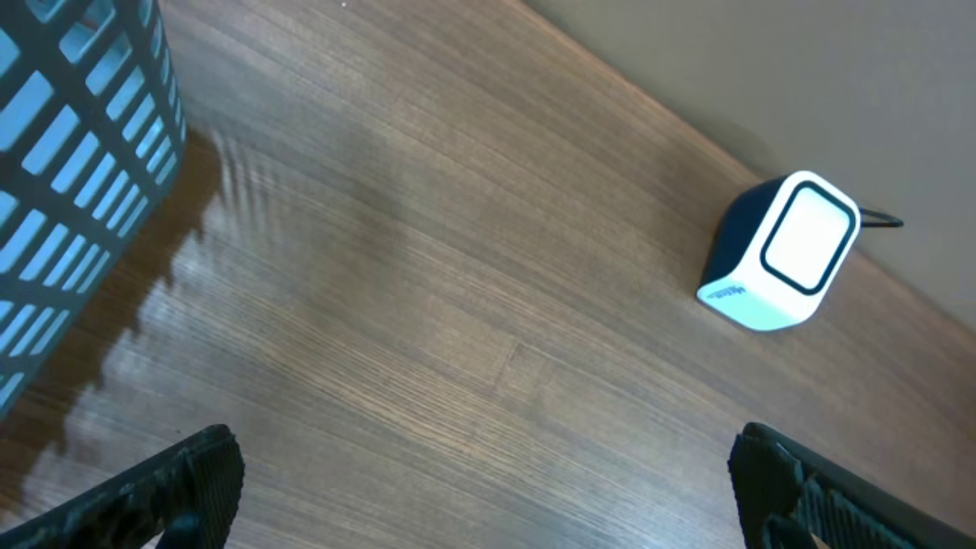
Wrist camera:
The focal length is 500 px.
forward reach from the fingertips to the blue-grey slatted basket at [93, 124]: 0.138m
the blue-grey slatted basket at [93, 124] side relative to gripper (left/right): left
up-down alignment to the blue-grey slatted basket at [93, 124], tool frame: up by 0.040m
